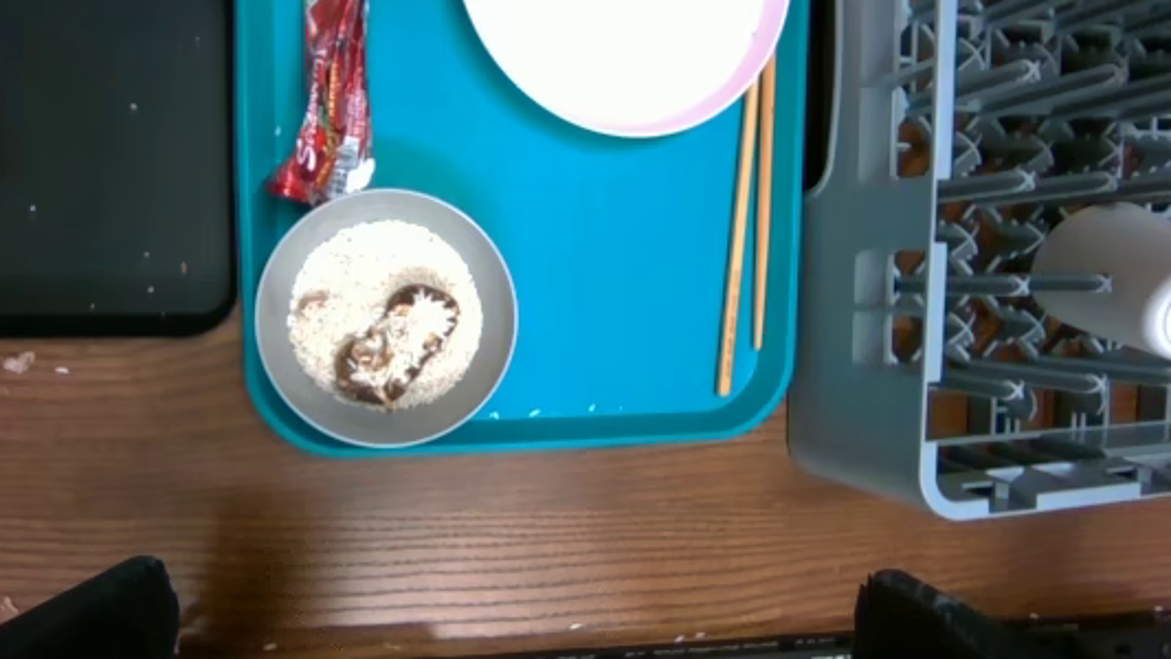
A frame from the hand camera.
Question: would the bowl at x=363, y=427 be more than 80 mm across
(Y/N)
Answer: Y

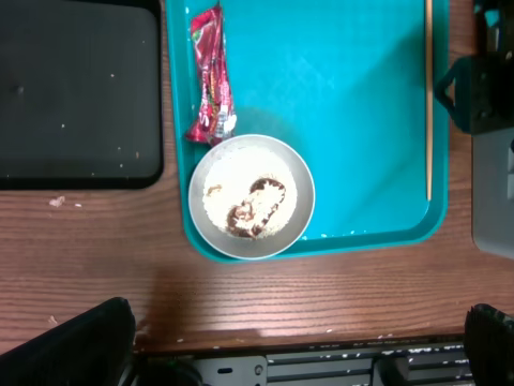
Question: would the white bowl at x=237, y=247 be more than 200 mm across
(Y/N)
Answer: N

